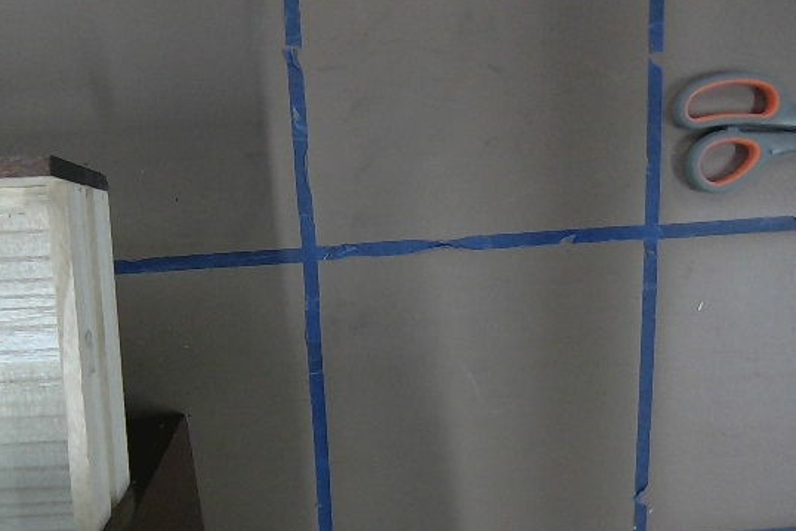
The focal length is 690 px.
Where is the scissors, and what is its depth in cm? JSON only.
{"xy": [752, 135], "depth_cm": 46.0}
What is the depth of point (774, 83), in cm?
45.8
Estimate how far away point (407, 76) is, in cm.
45.2
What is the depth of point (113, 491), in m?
0.346
